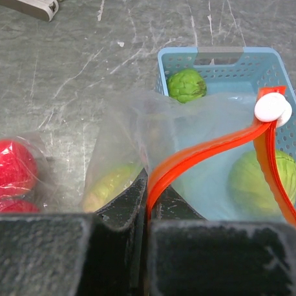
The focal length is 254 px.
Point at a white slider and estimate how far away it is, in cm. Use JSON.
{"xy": [273, 109], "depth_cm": 12.1}
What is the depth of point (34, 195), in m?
0.31
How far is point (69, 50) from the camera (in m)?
0.44
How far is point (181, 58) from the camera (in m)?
0.39
